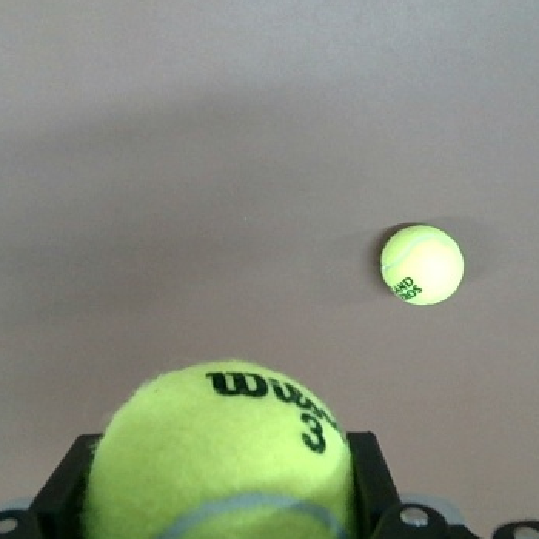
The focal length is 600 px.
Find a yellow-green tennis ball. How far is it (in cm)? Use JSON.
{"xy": [219, 499], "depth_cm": 11.0}
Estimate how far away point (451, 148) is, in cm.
50.7
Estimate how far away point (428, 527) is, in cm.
10.9
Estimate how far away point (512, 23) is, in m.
0.477
